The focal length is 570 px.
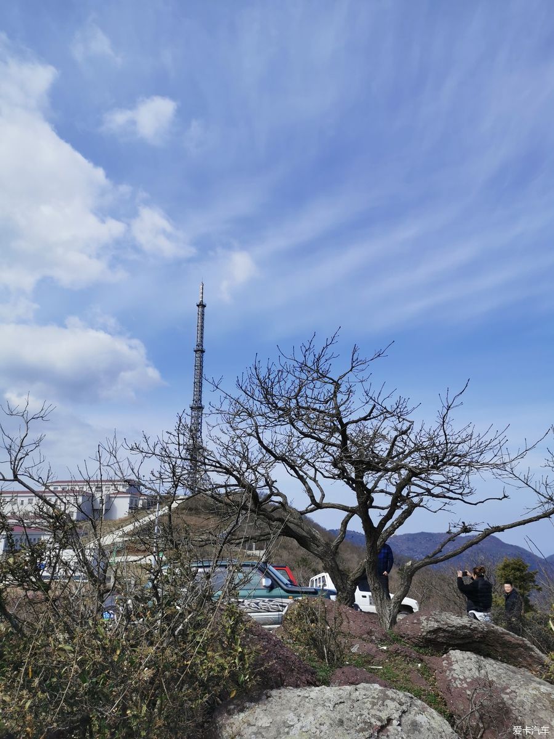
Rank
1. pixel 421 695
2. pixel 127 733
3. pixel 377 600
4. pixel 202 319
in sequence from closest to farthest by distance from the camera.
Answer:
1. pixel 127 733
2. pixel 421 695
3. pixel 377 600
4. pixel 202 319

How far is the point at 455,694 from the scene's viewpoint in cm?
604

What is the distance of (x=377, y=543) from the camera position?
33.1ft

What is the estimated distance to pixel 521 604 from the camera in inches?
397

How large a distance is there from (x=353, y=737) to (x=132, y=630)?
1823mm

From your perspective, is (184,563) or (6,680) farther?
(184,563)

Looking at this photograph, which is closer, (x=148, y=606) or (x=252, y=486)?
(x=148, y=606)

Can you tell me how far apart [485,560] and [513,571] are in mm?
1088

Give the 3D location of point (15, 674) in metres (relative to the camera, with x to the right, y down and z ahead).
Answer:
(-1.88, 2.19, 4.12)

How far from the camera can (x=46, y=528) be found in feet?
15.7

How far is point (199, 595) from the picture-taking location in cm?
464

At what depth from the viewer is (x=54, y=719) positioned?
152 inches

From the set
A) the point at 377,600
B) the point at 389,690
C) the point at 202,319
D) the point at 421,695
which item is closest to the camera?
the point at 389,690

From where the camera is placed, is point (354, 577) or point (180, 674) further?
point (354, 577)

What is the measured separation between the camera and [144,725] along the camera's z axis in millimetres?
3938

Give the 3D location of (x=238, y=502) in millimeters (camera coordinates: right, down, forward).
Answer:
(-696, 2411, 10352)

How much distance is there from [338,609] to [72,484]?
3632mm

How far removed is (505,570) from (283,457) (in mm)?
11402

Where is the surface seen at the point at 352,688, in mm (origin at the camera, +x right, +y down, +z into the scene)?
(625, 2646, 4742)

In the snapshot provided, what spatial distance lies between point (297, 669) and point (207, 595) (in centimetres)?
133

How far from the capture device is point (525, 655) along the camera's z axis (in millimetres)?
7281

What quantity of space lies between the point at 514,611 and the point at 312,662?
16.1 ft

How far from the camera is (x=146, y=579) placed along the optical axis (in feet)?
16.1
